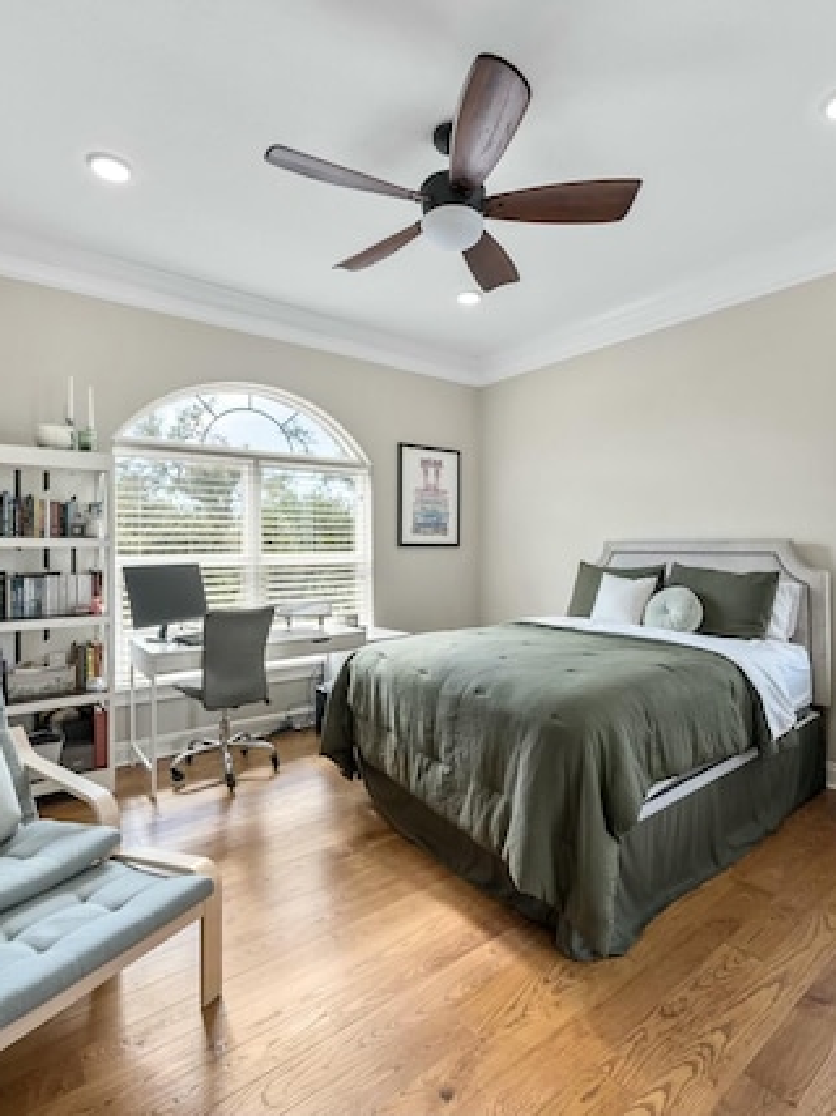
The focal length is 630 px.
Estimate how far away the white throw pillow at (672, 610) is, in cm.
329.9
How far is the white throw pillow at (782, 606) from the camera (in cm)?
322.3
